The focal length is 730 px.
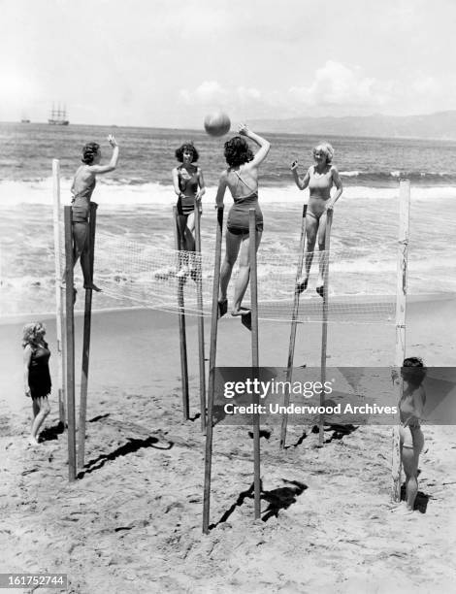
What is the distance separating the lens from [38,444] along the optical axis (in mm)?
7914

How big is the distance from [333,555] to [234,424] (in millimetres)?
3095

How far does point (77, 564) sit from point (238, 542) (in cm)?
132

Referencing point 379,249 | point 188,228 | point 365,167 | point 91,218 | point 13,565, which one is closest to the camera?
point 13,565

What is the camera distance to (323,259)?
310 inches

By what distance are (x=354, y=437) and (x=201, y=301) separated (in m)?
2.34

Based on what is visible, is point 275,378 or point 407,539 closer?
point 407,539

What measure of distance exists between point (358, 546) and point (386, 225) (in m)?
20.1

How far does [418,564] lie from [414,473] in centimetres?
97

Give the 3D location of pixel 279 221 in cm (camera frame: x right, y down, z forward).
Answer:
(176, -255, 2456)

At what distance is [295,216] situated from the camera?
25.9 metres

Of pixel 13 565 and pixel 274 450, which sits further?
pixel 274 450

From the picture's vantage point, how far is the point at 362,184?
43594 millimetres

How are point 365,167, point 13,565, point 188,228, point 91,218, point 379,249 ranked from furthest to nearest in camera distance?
1. point 365,167
2. point 379,249
3. point 188,228
4. point 91,218
5. point 13,565

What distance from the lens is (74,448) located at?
7.12m

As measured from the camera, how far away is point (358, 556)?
18.9ft

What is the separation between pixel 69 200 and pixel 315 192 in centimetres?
2395

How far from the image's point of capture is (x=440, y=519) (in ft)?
20.8

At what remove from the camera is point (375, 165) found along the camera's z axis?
60969mm

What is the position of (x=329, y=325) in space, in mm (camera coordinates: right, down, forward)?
(1727, 488, 12352)

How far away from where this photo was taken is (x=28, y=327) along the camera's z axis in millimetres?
7660

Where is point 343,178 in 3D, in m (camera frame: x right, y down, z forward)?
(7.49, -7.68, 46.84)

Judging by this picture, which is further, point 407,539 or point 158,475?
point 158,475
